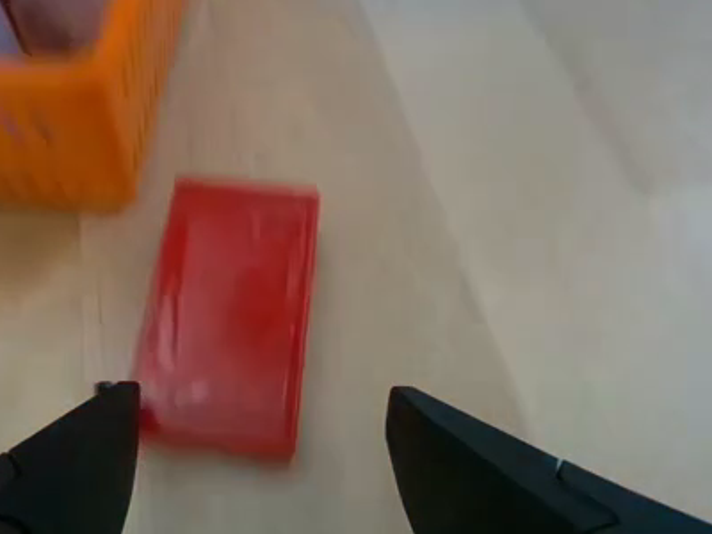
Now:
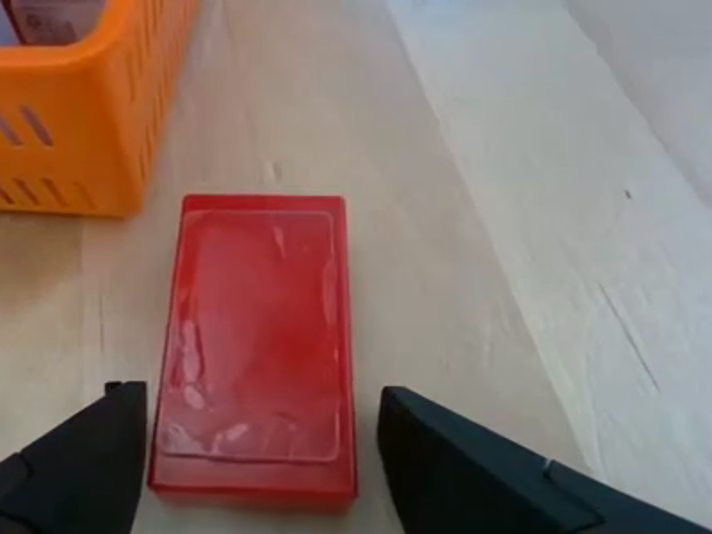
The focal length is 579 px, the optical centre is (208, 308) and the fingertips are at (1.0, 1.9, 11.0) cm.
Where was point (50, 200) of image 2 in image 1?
[50, 192]
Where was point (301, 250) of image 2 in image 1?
[274, 238]
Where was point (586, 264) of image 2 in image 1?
[535, 252]
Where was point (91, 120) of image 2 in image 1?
[90, 125]
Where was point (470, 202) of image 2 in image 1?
[432, 193]
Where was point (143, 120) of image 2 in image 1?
[134, 117]
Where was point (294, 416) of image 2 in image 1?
[251, 379]
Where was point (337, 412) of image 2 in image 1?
[286, 376]
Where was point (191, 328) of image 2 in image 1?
[169, 302]
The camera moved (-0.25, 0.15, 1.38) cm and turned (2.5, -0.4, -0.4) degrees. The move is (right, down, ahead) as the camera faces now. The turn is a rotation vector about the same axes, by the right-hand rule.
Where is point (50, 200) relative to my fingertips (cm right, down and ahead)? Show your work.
Match in image 1: (50, 192)
Lens distortion: small
Corrected for the turn = (50, 192) rotated by (-2.5, 0.4, 0.4) degrees = (56, 217)
Disparity in y = 217 - 200 = 17 px
Pixels from centre = 217 - 308 = -91 px
Depth = (focal length * move down - pixels from centre * move ahead) / disparity = (579 * 0.15 - (-91) * 1.38) / 17 = (86.85 - (-125.58)) / 17 = 212.43 / 17 = 12.5 cm
Right of the camera = (x - centre x) * depth / focal length = (50 - 208) * 12.5 / 579 = -3.4 cm
Down from the camera = (y - centre y) * depth / focal length = (200 - 308) * 12.5 / 579 = -2.3 cm
From the fingertips = (right, down, depth) - fingertips = (-3.4, -2.3, 12.5) - (1.0, 1.9, 11.0) = (-4.4, -4.2, 1.5) cm
Between the fingers? no
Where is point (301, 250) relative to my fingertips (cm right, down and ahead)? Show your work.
Match in image 1: (274, 238)
Lens distortion: small
Corrected for the turn = (274, 238) rotated by (-2.5, 0.4, 0.4) degrees = (278, 264)
Disparity in x = 278 - 301 = -23 px
Pixels from centre = 278 - 208 = 70 px
Depth = (focal length * move right - pixels from centre * move ahead) / disparity = (579 * (-0.25) - 70 * 1.38) / (-23) = (-144.75 - 96.6) / (-23) = -241.35 / (-23) = 10.5 cm
Right of the camera = (x - centre x) * depth / focal length = (301 - 208) * 10.5 / 579 = 1.7 cm
Down from the camera = (y - centre y) * depth / focal length = (250 - 308) * 10.5 / 579 = -1.1 cm
From the fingertips = (right, down, depth) - fingertips = (1.7, -1.1, 10.5) - (1.0, 1.9, 11.0) = (0.7, -3.0, -0.5) cm
Between the fingers? no
